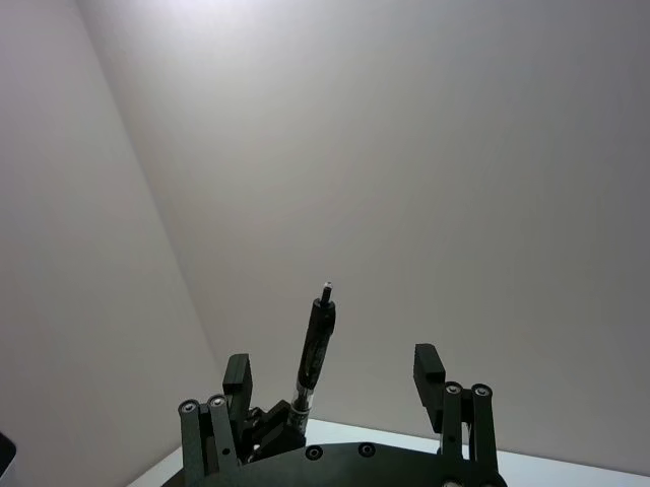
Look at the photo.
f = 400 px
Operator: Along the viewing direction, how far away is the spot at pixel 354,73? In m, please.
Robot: 0.54 m
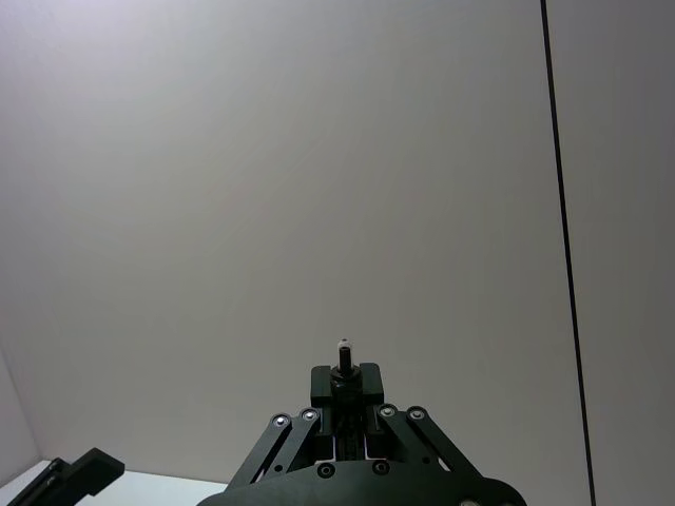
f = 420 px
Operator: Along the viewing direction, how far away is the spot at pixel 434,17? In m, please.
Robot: 0.40 m
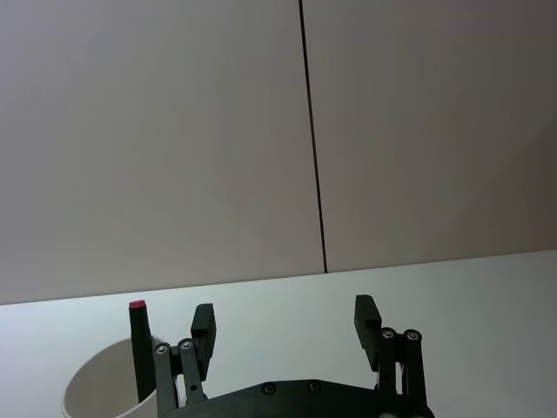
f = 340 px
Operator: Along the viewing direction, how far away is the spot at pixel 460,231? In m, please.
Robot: 0.53 m
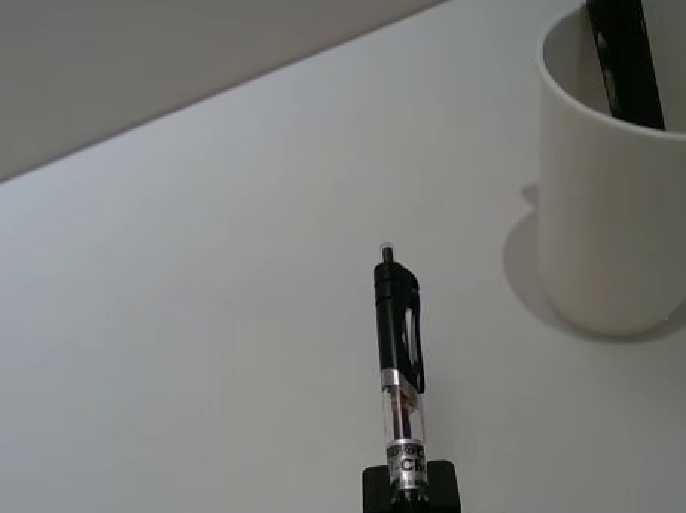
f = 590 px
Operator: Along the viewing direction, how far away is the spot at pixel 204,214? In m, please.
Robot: 0.33 m
